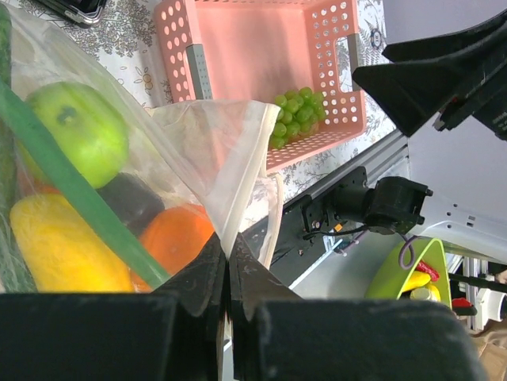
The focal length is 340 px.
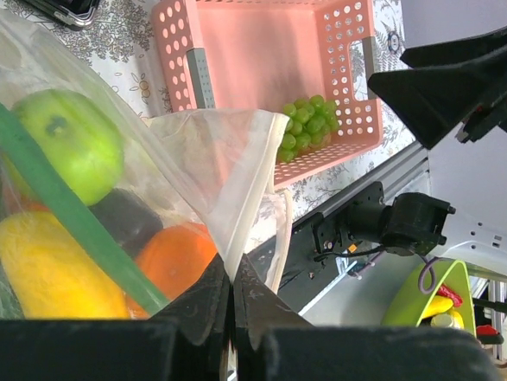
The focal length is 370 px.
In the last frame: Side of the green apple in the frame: left.
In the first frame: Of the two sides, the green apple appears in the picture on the left.
